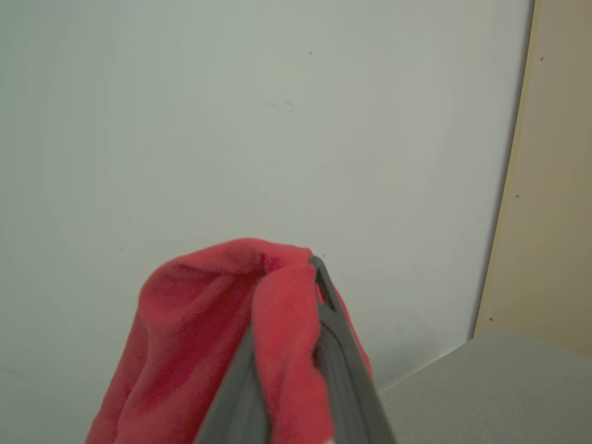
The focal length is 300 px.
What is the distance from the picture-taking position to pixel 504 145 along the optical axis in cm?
83.8

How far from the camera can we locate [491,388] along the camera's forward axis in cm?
44.7

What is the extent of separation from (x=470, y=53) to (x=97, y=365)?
3.133 ft

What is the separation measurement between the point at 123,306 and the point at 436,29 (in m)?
0.79

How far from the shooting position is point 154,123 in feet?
1.37

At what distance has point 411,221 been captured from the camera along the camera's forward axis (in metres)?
0.73

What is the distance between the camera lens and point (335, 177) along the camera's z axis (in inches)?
23.22

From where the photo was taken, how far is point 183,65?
42.5 centimetres

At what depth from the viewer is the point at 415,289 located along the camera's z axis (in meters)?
0.80

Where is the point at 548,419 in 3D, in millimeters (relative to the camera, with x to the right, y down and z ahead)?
(357, 278, 377)

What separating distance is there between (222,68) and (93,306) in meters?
0.38

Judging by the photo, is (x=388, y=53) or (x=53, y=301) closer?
(x=53, y=301)

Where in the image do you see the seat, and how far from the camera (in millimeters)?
(526,383), 454 millimeters

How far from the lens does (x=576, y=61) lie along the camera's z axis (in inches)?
26.72

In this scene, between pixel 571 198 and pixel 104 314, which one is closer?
pixel 104 314

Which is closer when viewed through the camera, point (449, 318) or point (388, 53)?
point (388, 53)

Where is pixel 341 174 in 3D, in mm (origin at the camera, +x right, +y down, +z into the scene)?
(88, -93, 596)

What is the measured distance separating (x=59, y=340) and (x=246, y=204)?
0.32m
